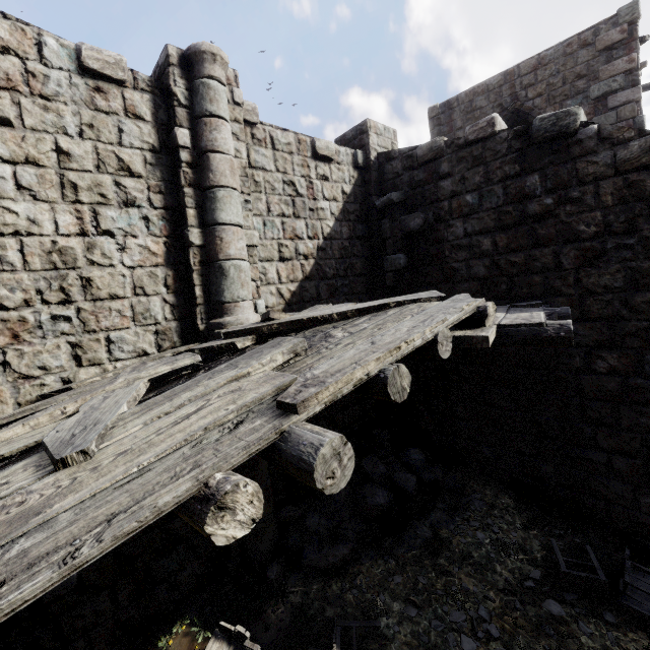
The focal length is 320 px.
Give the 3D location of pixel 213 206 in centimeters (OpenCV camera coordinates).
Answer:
(-190, -203, 556)

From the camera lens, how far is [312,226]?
7660 millimetres

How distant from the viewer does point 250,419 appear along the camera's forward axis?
212 centimetres

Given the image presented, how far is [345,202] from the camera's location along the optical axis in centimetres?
838

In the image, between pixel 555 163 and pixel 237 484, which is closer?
pixel 237 484

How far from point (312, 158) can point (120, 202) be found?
4375 mm

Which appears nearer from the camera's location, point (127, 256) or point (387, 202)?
point (127, 256)

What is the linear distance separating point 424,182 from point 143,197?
606cm

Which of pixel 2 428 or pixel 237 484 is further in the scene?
pixel 2 428

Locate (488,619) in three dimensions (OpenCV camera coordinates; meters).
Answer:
(2.40, 4.33, 4.78)

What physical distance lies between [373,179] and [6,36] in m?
7.01

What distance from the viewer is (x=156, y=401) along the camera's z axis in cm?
266

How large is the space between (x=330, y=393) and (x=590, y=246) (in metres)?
6.03

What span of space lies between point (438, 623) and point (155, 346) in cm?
606

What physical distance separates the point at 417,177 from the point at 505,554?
798 centimetres

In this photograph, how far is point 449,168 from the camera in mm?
7332

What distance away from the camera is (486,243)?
6.90 metres

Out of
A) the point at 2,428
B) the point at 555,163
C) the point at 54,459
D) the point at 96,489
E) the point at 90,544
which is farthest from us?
the point at 555,163

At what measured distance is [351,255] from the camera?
8.51 metres

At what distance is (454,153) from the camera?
7.21m

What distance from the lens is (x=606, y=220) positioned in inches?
215

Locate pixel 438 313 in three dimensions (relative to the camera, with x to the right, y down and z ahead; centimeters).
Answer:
(122, -13, 350)

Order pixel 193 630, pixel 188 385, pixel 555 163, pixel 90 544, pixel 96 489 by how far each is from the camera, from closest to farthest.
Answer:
pixel 90 544, pixel 96 489, pixel 188 385, pixel 193 630, pixel 555 163
